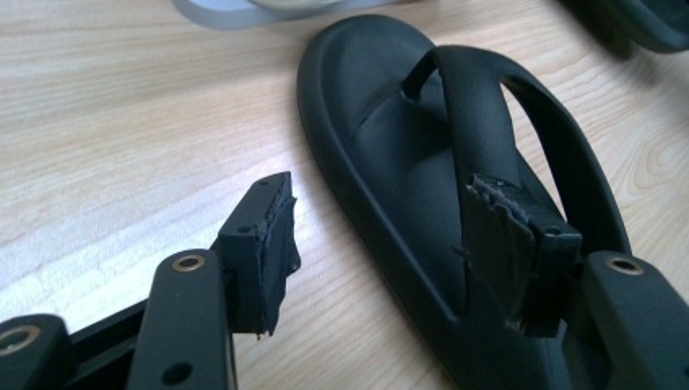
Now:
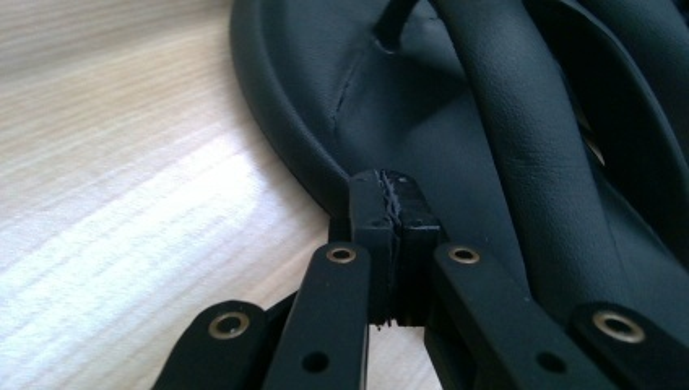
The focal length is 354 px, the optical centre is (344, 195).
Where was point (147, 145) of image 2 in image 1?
[248, 146]
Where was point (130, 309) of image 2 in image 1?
hidden
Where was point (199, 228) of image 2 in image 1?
hidden
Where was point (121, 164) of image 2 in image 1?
[231, 156]
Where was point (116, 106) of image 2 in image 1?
[231, 118]
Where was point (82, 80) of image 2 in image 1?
[212, 99]
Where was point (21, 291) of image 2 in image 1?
[165, 226]
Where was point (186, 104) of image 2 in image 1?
[275, 123]
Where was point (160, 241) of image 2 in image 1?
hidden
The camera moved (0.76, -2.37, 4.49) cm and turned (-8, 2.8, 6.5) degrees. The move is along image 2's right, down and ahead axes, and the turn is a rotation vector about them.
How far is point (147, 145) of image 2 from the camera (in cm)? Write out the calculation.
Match in image 1: (248, 146)
Lens distortion: small
With the camera's turn undone = (248, 146) rotated by (8, -2.8, -6.5) degrees = (218, 106)
Disparity in x = 218 - 147 = 71 px
Pixels from centre = 218 - 344 = -126 px
Depth = (focal length * move right - pixels from centre * move ahead) / disparity = (354 * 0.76 - (-126) * 4.49) / 71 = (269.04 - (-565.74)) / 71 = 834.78 / 71 = 11.8 cm
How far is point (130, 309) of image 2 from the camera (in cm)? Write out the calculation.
Match in image 1: hidden, so can't triangulate
Depth by eye ~ 9.9 cm
